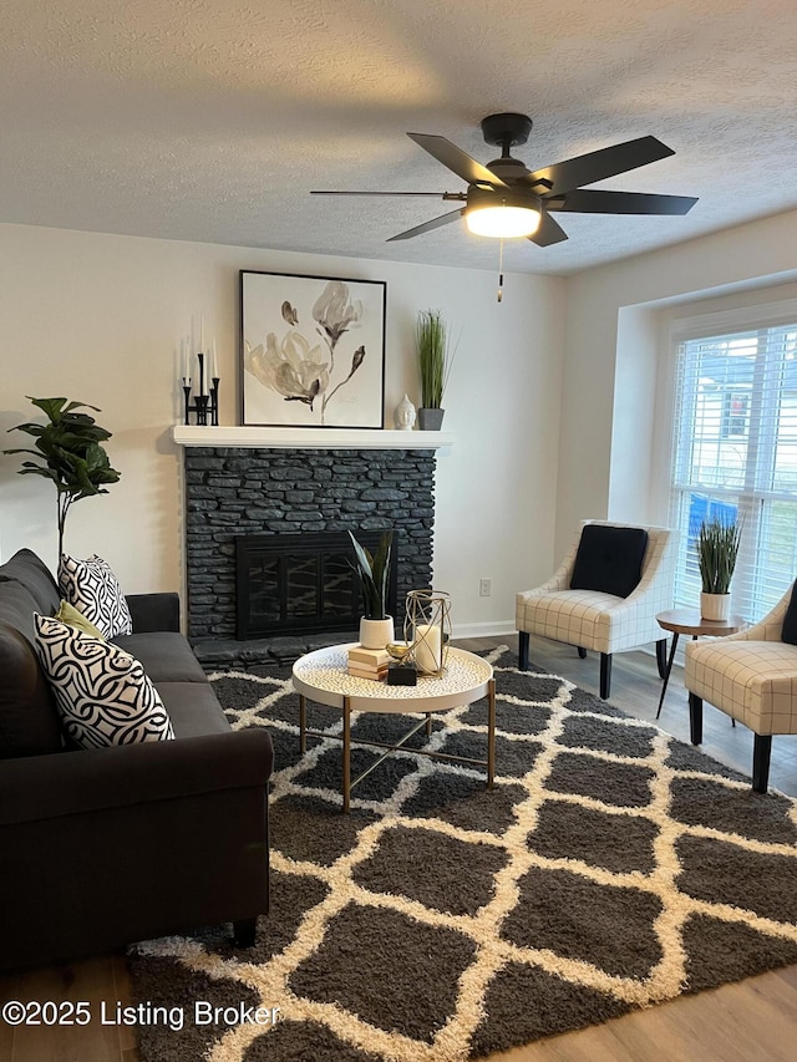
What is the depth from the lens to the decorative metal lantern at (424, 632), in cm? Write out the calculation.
Opposite edges: (427, 589), (427, 676)
Actual size across the line of sight ~ 34.1 cm
Apparent size = 676 - 589 = 87 px
Focal length ~ 800 px
Depth = focal length * actual size / apparent size = 800 * 34.1 / 87 = 313.6 cm
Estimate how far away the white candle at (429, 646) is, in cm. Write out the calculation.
Opposite edges: (428, 624), (427, 675)
Actual size across the line of sight ~ 19.8 cm
Apparent size = sqrt((428 - 427)**2 + (675 - 624)**2) = 51 px
Depth = focal length * actual size / apparent size = 800 * 19.8 / 51 = 310.6 cm
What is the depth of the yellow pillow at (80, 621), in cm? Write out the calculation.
Opposite edges: (56, 611), (104, 640)
Actual size across the line of sight ~ 20.2 cm
Apparent size = sqrt((104 - 56)**2 + (640 - 611)**2) = 56 px
Depth = focal length * actual size / apparent size = 800 * 20.2 / 56 = 288.6 cm
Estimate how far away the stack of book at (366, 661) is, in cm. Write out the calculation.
Opposite edges: (347, 661), (390, 661)
Actual size across the line of sight ~ 16.8 cm
Apparent size = 390 - 347 = 43 px
Depth = focal length * actual size / apparent size = 800 * 16.8 / 43 = 312.6 cm
